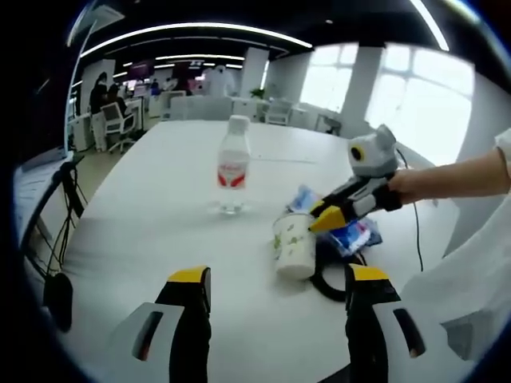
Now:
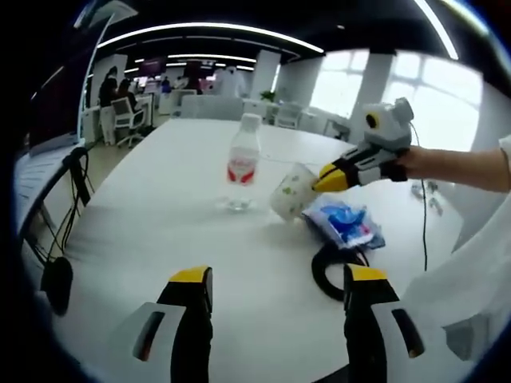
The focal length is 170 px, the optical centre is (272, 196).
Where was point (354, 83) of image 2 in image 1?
[343, 77]
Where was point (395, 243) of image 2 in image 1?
[392, 238]
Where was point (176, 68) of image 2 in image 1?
[165, 69]
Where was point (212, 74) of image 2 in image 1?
[201, 74]
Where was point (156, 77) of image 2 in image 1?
[145, 80]
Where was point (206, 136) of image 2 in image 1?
[196, 138]
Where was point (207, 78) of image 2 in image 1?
[196, 78]
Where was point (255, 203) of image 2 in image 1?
[248, 206]
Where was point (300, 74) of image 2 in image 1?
[289, 70]
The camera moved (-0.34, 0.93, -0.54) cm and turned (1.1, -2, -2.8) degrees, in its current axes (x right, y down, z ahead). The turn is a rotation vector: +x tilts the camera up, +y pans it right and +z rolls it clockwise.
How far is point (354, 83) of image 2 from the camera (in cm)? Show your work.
In image 1: (343, 77)
Lens distortion: too large to triangulate
Depth by eye ≈ 263.6 cm
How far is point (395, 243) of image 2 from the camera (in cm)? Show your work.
In image 1: (392, 238)
Lens distortion: too large to triangulate
Depth by eye ≈ 34.0 cm
